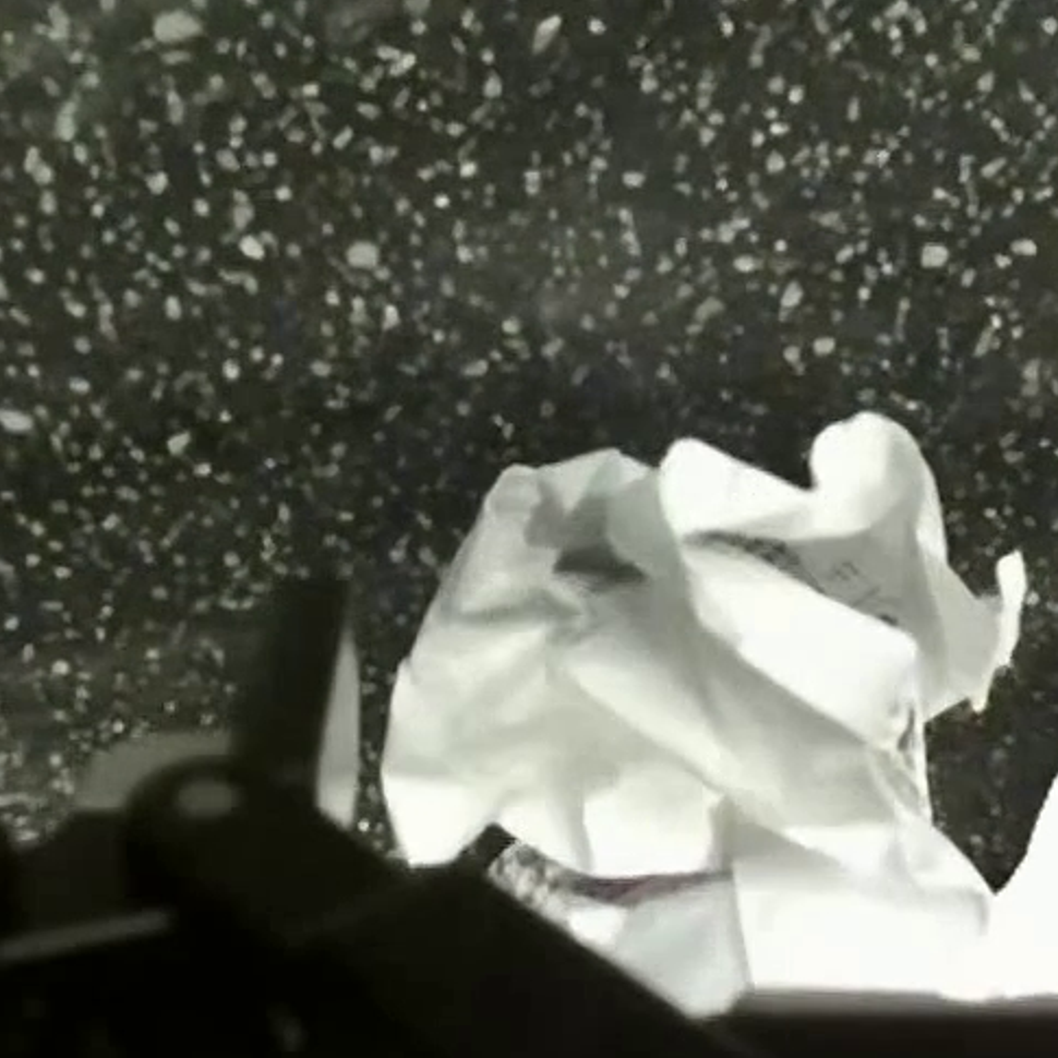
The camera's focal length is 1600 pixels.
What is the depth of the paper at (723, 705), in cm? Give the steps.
Actual size ≈ 6.2 cm
Edges: (402, 668), (920, 728)
Size in the image = √((920 - 402)² + (728 - 668)²) = 521 px
Distance from the camera = focal length × actual size / size in the image = 1600 × 6.2 / 521 = 19.0 cm
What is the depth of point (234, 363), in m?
0.191
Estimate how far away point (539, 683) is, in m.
0.192
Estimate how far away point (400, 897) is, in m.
0.095
